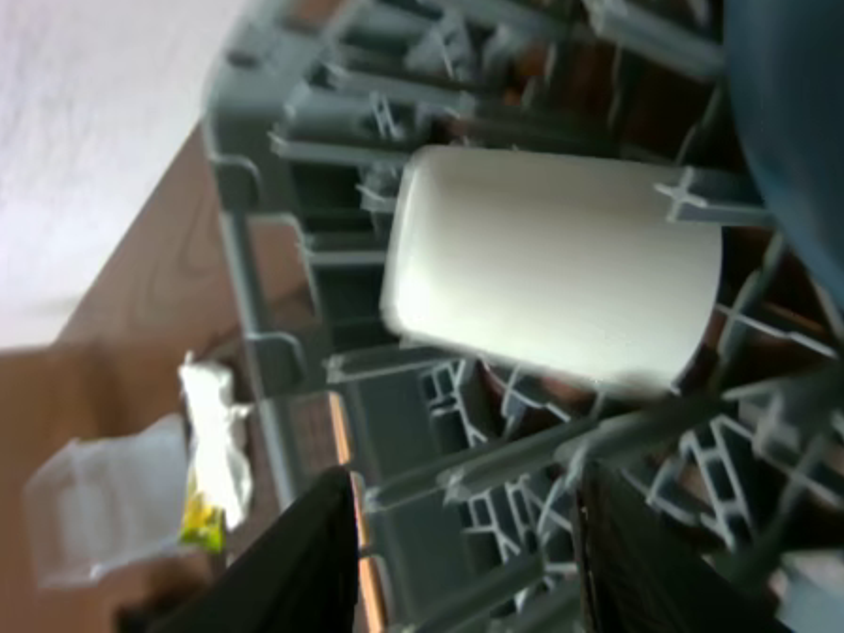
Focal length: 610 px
### Can you tell how far the white cup is from the camera?
16.2 centimeters

### Jaw opening for the white cup?
6.1 centimeters

### From end to end, how long is the white cup?
9.0 centimeters

